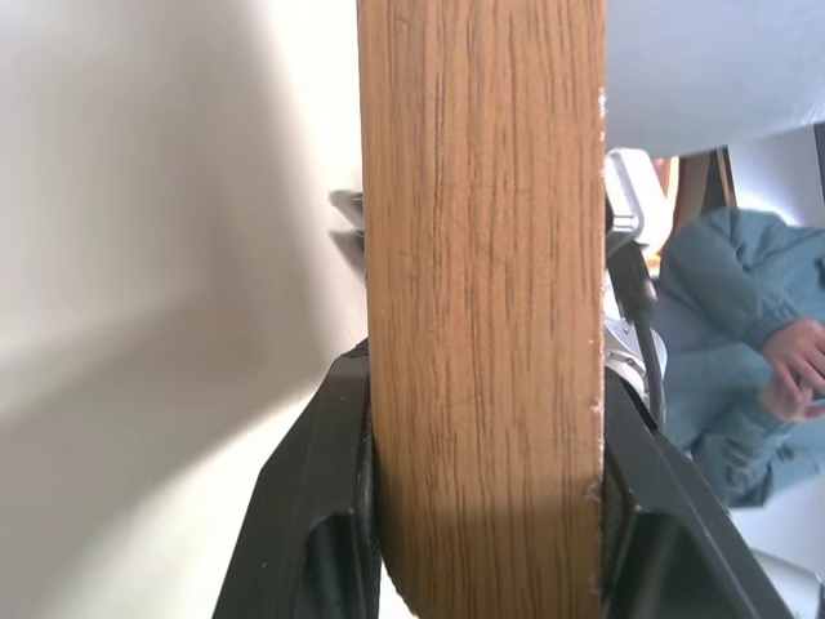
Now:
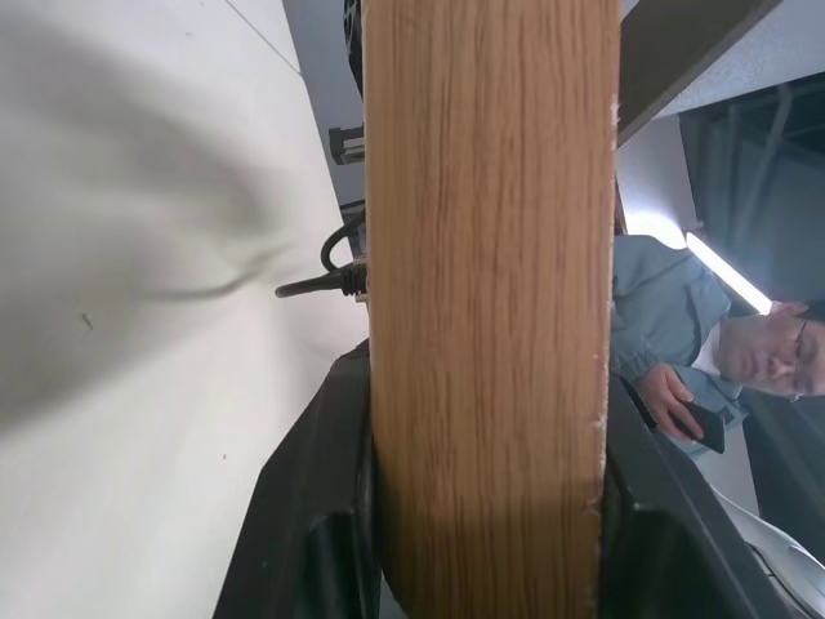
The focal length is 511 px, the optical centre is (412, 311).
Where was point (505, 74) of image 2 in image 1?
moved
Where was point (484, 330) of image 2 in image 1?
moved
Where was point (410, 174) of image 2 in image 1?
moved
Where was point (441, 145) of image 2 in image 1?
moved
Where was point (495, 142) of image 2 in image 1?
moved
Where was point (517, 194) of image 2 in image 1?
moved
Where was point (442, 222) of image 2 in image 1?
moved
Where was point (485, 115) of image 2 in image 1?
moved
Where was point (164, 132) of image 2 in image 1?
hidden
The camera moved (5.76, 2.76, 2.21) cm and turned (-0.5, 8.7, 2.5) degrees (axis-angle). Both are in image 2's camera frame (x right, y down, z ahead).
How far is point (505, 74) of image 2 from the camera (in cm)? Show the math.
Same point in image 1: it moved, so can't triangulate
Depth by eye ≈ 5.8 cm
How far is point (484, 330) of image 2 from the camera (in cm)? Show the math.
Same point in image 1: it moved, so can't triangulate
Depth by eye ≈ 6.0 cm
